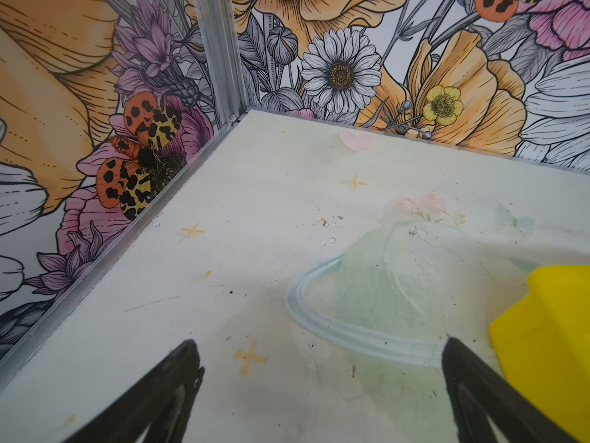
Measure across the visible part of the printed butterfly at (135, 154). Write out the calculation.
Physical span ≈ 12.7 cm
Endpoints: (117, 204), (156, 103)
Apparent span = √((156 − 117)² + (204 − 103)²) = 108 px
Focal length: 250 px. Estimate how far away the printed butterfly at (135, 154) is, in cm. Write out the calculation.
Distance = focal length × physical span ÷ apparent span = 250 × 12.7 ÷ 108 = 29.4 cm
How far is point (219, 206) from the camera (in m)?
0.28
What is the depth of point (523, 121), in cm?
37.8
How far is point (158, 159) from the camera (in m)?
0.34
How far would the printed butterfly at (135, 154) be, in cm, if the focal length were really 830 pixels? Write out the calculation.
Distance = focal length × physical span ÷ apparent span = 830 × 12.7 ÷ 108 = 97.6 cm
